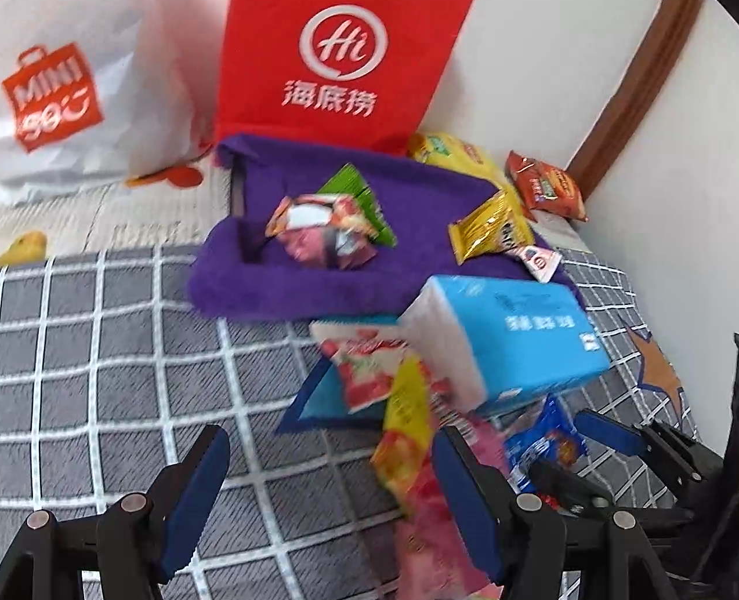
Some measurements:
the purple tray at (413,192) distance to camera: 409 mm
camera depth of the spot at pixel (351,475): 176 mm
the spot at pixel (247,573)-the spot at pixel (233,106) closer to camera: The spot at pixel (247,573)
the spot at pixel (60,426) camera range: 129 mm
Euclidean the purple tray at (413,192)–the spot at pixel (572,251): 264 mm
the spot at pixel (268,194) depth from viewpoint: 308 mm
